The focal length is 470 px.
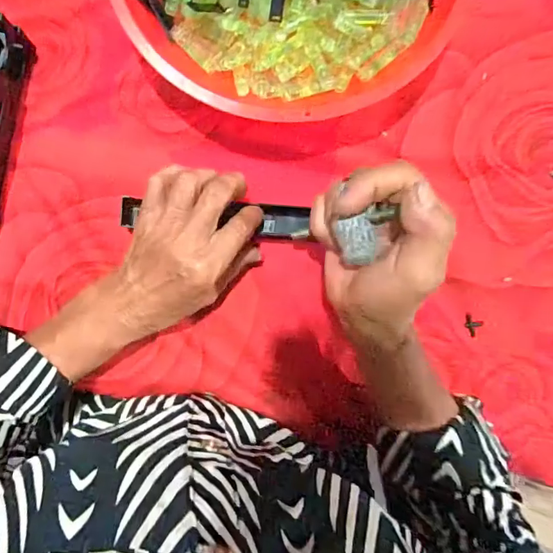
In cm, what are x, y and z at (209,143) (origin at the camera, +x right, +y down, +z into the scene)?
(-5.6, -10.7, 36.6)

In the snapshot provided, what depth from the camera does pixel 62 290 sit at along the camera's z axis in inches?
14.06

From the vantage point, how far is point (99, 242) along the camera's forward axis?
14.17 inches

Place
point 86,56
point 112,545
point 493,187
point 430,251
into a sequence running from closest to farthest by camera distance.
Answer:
point 112,545 < point 430,251 < point 86,56 < point 493,187

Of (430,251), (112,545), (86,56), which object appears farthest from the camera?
(86,56)

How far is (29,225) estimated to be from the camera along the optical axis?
35.2 cm

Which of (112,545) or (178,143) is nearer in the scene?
(112,545)

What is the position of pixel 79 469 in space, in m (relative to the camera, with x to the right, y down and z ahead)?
(-0.103, 0.099, 0.237)

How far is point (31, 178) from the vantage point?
34.7 cm

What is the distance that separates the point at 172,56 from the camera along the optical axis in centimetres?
32.9

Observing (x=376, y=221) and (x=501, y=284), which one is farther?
(x=501, y=284)

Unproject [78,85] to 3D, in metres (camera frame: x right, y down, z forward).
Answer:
(-0.161, -0.156, 0.348)

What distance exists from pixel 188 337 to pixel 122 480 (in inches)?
5.87

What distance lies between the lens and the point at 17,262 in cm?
35.3

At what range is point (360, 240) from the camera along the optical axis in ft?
0.94

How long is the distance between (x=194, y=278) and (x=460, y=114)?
0.26 m

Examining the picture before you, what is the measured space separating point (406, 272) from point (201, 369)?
0.604 ft

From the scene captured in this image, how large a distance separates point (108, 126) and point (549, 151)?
358mm

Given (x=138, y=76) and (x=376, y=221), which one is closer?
(x=376, y=221)

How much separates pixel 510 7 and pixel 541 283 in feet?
0.73

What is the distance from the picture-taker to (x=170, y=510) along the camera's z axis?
233 mm

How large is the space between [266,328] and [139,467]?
16.0 centimetres

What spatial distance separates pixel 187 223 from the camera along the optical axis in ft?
0.98
